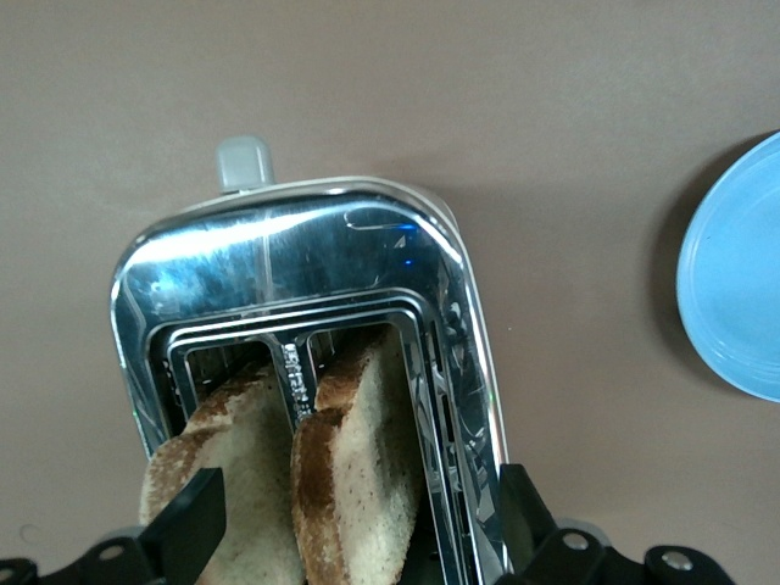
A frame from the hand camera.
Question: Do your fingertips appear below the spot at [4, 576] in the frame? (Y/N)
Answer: N

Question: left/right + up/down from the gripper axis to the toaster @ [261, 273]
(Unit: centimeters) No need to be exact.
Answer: 4 to the left, 7 up

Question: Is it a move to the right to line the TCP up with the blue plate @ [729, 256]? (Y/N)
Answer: Y

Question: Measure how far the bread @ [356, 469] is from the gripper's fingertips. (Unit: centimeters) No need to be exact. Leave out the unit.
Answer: 1

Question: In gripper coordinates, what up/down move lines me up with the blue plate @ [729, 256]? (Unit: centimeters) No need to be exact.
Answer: 8 up

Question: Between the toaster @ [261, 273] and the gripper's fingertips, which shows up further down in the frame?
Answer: the gripper's fingertips

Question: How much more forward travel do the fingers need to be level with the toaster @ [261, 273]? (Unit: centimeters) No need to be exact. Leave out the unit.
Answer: 2

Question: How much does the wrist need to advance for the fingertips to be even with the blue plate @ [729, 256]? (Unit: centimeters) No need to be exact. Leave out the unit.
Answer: 17

